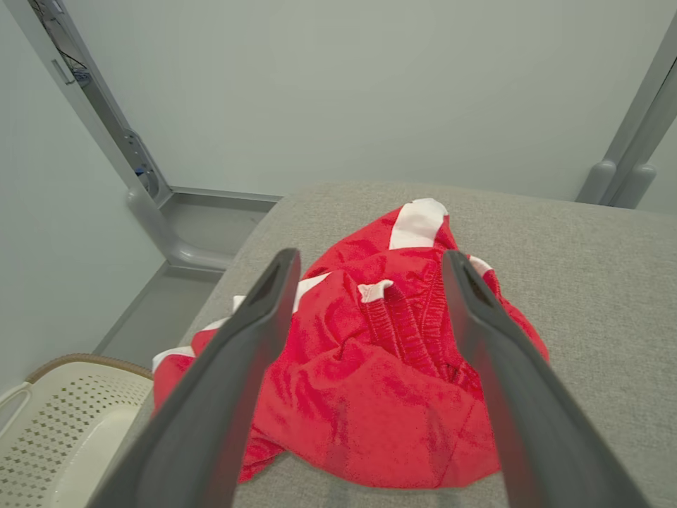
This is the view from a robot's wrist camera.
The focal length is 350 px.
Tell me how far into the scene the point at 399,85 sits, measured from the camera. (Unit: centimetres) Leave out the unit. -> 56.9
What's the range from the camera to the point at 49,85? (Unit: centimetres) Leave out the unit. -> 46.9
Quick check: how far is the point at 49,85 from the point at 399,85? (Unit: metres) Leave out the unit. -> 0.515
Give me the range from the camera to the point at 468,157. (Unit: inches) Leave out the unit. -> 25.0
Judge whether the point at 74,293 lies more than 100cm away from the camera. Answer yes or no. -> No
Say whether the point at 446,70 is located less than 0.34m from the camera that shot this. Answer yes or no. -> No
